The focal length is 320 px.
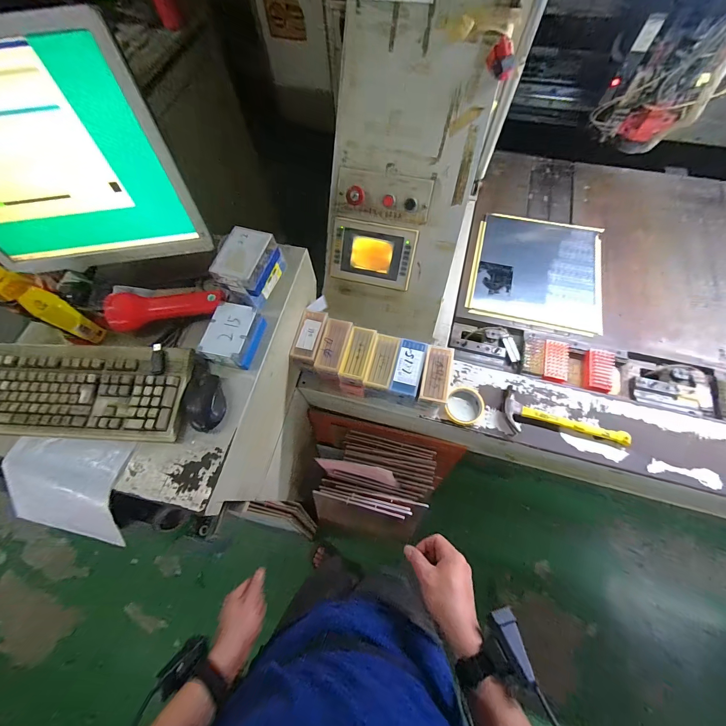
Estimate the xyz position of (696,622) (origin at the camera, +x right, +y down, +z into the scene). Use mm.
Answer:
(1282, 997, 1226)

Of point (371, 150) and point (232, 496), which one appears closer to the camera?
point (232, 496)

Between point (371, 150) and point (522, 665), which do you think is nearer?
point (522, 665)

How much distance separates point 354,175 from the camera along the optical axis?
68.5cm

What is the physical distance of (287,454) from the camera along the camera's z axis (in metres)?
0.849

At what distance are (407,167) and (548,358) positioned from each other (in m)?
0.592

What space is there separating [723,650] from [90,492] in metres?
2.132

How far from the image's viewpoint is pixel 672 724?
3.684 ft

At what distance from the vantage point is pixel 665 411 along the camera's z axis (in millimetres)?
742

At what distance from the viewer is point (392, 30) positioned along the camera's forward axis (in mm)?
578

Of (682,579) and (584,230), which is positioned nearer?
(584,230)

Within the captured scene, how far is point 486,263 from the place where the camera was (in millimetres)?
998

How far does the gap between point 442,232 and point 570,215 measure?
668 millimetres

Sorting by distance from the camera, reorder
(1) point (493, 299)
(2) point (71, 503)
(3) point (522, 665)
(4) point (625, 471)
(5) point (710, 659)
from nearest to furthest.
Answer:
(3) point (522, 665)
(2) point (71, 503)
(4) point (625, 471)
(1) point (493, 299)
(5) point (710, 659)

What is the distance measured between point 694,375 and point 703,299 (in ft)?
0.843

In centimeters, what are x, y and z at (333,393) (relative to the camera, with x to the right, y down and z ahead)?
(-7.3, 7.5, 79.3)

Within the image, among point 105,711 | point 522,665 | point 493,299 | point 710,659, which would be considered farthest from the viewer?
point 105,711

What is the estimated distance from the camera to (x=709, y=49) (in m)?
0.792

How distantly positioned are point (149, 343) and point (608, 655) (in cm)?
187.4

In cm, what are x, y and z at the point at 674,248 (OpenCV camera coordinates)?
(96.8, -35.6, 99.2)

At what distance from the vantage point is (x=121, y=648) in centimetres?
145.0

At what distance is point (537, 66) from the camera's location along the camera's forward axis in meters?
1.079

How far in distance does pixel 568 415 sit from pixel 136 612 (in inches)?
77.52
